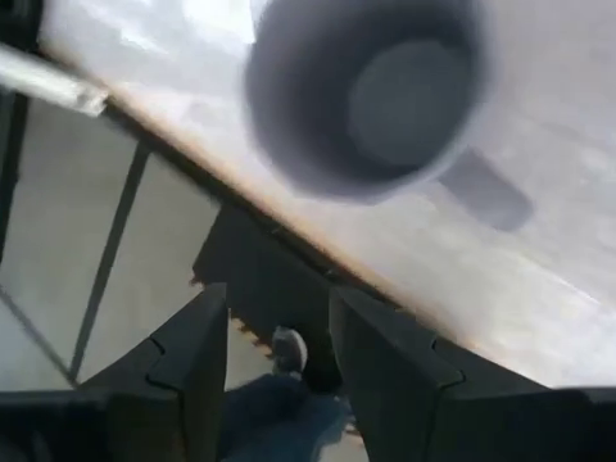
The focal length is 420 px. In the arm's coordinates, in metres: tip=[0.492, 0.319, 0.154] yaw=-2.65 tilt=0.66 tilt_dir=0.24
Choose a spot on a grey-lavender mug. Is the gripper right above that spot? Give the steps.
Grey-lavender mug: pixel (370, 68)
Where the gripper would land: (435, 220)
Gap right in the picture ≈ -0.039 m
Gap up in the picture ≈ 0.082 m
Picture right, in the arm's axes = (cos(yaw), sin(yaw)) = (cos(-2.65), sin(-2.65)) = (-0.882, -0.472)
Picture up, in the arm's axes = (-sin(yaw), cos(yaw)) = (0.472, -0.882)
Move = gap right × picture right + gap up × picture up = -0.039 × (-0.882, -0.472) + 0.082 × (0.472, -0.882) = (0.073, -0.054) m
Target = tip + move = (0.492, 0.319) + (0.073, -0.054) = (0.565, 0.265) m
Length of the move = √(0.073² + (-0.054)²) = 0.091 m
Lined up (within 0.02 m)? 0.091 ≥ 0.02, so no
